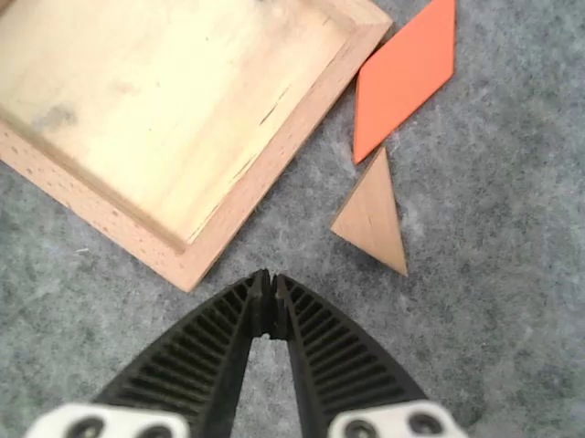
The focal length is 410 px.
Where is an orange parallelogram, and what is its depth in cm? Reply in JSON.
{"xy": [405, 73], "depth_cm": 14.9}
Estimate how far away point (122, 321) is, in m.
0.149
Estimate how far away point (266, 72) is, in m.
0.151
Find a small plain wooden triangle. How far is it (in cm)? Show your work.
Position in the image: (373, 215)
Opposite edges: (333, 221), (396, 209)
Span in pixels = √((396 - 333)² + (221 - 209)²) = 64 px
Real span ≈ 2.3 cm
Depth = focal length × real span / span in pixels = 410 × 2.3 / 64 = 14.7 cm
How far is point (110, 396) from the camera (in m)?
0.079
